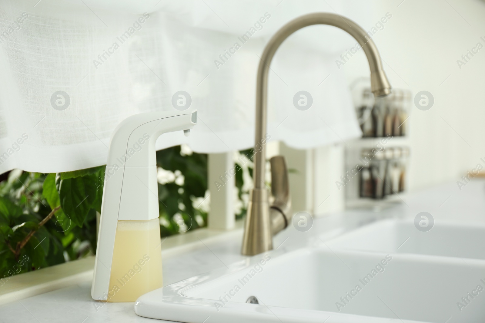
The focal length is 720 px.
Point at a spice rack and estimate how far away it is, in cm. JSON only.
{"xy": [378, 150], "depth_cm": 156.7}
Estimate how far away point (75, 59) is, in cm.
89.6
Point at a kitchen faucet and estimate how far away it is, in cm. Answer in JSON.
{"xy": [280, 192], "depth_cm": 112.2}
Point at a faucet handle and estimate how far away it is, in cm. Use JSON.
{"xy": [279, 194], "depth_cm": 112.2}
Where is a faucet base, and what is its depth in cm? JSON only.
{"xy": [257, 224], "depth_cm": 104.4}
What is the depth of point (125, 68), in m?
0.95
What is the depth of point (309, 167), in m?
1.48
